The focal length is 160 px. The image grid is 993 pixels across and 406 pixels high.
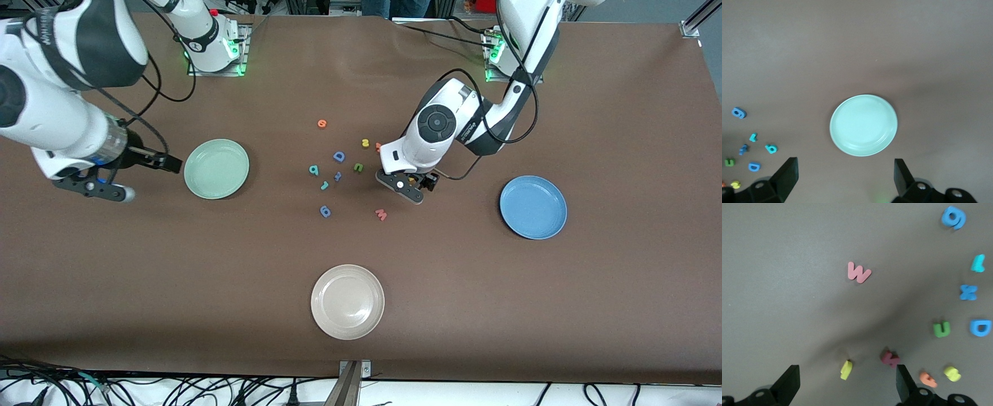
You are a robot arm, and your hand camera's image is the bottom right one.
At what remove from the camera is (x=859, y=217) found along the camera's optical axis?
23.5 cm

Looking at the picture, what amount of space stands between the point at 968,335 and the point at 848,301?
0.710ft

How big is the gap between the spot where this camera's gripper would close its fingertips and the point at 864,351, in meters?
0.10

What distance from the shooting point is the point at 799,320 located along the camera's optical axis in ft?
0.82

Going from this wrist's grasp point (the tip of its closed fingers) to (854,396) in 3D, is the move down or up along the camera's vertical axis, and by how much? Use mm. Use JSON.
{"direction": "down", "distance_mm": 92}

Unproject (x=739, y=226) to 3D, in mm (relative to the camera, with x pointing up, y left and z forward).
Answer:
(109, 162, 222)

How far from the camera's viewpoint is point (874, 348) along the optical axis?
10.56 inches

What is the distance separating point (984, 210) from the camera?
252 mm

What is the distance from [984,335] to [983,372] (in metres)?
0.07

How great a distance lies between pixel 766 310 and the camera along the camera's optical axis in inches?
9.53

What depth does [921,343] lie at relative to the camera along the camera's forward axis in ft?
0.91

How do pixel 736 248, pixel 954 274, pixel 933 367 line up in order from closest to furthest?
1. pixel 736 248
2. pixel 954 274
3. pixel 933 367

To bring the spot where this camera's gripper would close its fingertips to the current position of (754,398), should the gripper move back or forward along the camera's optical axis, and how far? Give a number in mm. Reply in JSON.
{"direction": "back", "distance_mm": 65}

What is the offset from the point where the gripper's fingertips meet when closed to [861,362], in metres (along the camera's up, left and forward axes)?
(-0.030, -0.015, 0.106)

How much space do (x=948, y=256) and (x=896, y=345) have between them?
0.17m

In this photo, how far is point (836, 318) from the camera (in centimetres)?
25.4

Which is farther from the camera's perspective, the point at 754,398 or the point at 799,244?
the point at 799,244

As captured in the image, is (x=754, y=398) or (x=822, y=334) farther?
(x=822, y=334)

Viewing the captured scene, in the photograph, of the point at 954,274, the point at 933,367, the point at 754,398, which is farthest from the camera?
the point at 933,367

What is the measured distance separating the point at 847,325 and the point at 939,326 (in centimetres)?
14.8

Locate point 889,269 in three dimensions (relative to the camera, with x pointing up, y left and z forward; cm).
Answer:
(5.7, -4.6, 25.1)

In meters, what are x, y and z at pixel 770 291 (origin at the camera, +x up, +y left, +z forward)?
(0.021, 0.130, 0.239)

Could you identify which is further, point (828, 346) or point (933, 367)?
point (933, 367)

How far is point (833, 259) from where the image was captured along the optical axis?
24.1 cm

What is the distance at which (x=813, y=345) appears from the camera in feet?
0.84

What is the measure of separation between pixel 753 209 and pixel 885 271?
201 millimetres

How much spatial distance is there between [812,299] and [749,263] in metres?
0.10
